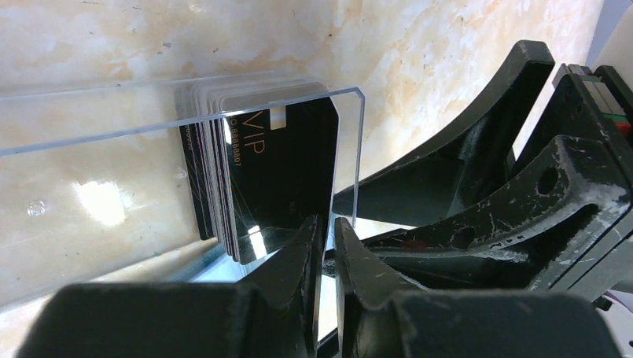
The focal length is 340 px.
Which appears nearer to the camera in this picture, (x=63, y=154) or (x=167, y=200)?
(x=63, y=154)

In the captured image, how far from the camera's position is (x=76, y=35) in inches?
5.24

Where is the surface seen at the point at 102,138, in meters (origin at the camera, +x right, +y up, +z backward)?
(-0.093, 0.018, -0.149)

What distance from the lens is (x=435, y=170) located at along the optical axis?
0.162 meters

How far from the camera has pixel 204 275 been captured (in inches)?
7.83

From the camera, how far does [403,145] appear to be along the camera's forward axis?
0.936ft

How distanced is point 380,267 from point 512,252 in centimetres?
5.0

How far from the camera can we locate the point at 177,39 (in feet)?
0.506

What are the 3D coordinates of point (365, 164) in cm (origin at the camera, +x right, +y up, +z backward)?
(3.8, 1.1, -26.4)

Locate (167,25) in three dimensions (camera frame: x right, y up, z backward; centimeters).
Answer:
(-6.5, 6.7, -15.0)

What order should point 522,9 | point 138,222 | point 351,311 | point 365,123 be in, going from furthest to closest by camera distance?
point 522,9 → point 365,123 → point 138,222 → point 351,311

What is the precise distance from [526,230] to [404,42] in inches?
7.28

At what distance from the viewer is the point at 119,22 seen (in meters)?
0.139

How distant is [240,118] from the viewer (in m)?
0.145

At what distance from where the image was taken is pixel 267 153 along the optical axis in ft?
0.520

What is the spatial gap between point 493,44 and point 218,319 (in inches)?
13.83

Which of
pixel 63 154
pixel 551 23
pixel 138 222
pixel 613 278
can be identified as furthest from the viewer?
pixel 551 23

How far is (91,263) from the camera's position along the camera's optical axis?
168mm

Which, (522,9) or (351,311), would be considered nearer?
(351,311)

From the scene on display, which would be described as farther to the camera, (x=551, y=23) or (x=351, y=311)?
(x=551, y=23)

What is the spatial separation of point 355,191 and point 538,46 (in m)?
0.103

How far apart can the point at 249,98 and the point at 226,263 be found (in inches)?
4.10

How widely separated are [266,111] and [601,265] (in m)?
0.130
